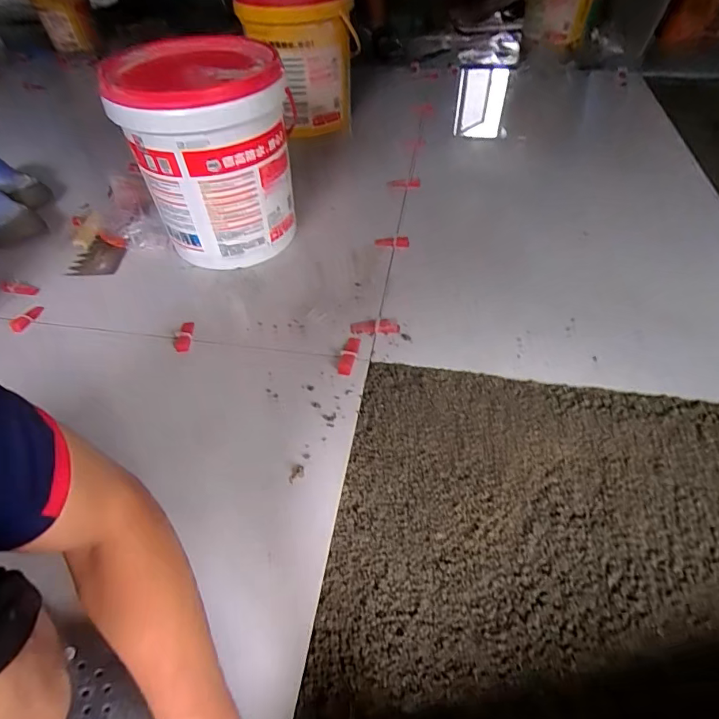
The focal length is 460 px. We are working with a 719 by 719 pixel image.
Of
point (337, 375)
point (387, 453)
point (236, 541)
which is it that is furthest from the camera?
point (337, 375)

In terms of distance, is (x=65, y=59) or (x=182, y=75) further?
(x=65, y=59)

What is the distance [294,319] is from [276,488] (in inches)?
13.37

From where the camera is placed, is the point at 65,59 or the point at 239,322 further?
the point at 65,59

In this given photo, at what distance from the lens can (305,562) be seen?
580 millimetres

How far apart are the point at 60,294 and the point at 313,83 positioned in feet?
2.752

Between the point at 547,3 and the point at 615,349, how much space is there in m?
1.652

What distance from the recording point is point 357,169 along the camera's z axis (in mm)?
1290

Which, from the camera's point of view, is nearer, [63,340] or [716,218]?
[63,340]

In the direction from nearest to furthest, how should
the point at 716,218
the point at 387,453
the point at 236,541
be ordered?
the point at 236,541 → the point at 387,453 → the point at 716,218

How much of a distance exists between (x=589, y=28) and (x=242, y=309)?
191.9cm

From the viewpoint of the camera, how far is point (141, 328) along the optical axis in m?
0.852

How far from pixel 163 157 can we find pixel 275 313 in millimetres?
322

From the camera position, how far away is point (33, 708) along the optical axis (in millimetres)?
201

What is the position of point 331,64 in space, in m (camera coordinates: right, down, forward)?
(-0.075, -0.796, 1.236)

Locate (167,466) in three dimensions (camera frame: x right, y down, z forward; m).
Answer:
(-0.273, 0.153, 0.652)

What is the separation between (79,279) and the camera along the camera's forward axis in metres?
0.939

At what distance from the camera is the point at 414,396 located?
74.6 centimetres

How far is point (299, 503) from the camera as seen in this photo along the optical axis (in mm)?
615

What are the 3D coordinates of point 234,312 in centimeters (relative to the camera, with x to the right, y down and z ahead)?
(-24.3, -9.1, 88.7)

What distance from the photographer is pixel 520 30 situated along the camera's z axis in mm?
1929

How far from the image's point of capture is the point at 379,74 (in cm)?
178.7

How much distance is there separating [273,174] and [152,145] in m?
0.210
